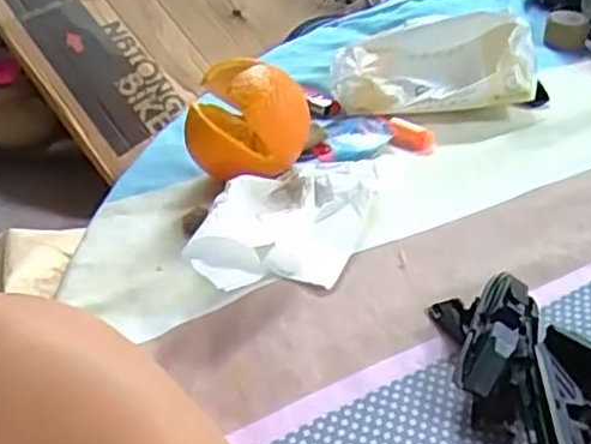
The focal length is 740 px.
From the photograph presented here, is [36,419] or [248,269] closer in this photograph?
[36,419]

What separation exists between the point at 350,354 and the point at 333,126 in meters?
0.24

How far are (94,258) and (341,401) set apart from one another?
0.598ft

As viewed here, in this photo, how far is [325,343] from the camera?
346 millimetres

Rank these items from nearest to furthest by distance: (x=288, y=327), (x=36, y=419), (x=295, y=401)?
(x=36, y=419) < (x=295, y=401) < (x=288, y=327)

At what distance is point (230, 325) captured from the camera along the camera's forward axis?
356mm

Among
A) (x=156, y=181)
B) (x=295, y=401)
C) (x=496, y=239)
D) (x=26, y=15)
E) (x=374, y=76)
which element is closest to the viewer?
(x=295, y=401)

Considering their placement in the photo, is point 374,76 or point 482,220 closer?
point 482,220

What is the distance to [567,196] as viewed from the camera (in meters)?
0.45

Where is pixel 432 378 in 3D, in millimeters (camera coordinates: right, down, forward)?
(62, 71, 328)

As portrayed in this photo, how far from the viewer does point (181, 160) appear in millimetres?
532

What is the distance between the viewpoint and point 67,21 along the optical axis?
219.5cm

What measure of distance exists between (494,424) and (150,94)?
1945 millimetres

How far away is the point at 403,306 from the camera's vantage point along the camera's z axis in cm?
37.0

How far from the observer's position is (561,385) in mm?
298

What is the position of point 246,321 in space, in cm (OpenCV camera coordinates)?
(-2.4, 4.8, 35.9)

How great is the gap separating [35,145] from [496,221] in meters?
2.09

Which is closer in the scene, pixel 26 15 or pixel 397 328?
pixel 397 328

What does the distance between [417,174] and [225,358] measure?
0.667 ft

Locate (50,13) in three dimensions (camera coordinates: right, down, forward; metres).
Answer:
(-0.692, -0.589, 2.123)

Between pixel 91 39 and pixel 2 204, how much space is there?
1.852 ft

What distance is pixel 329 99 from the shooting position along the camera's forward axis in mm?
577

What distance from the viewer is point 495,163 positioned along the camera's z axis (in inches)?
18.99
